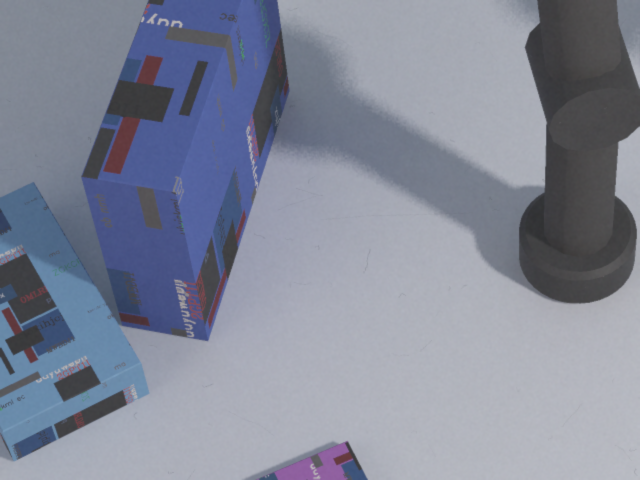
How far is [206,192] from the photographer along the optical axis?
132.6cm

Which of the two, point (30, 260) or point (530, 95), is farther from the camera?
point (530, 95)

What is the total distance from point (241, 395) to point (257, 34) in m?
0.231

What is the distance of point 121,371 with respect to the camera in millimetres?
1340

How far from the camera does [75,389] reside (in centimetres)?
133.5

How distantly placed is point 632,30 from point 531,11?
0.073 metres

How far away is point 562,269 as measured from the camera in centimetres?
136.3

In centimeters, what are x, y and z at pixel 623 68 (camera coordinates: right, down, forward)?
(17.3, -9.8, 122.9)

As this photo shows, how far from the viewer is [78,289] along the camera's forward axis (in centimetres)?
137.7

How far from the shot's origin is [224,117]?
133.9 cm

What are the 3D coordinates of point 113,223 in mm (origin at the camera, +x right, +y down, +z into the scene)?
(-124, -10, 1302)

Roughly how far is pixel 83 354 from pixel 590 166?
335mm

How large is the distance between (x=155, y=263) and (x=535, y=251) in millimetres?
242

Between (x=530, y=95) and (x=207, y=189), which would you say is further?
(x=530, y=95)

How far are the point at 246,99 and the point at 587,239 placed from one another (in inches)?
9.26

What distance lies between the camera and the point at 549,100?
1232 mm

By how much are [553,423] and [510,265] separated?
12.1 centimetres

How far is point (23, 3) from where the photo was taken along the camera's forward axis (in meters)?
1.569

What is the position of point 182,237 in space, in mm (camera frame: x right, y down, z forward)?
(-83, -2, 1296)

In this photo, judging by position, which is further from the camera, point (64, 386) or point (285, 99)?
point (285, 99)

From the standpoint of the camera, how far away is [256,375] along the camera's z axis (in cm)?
137.6
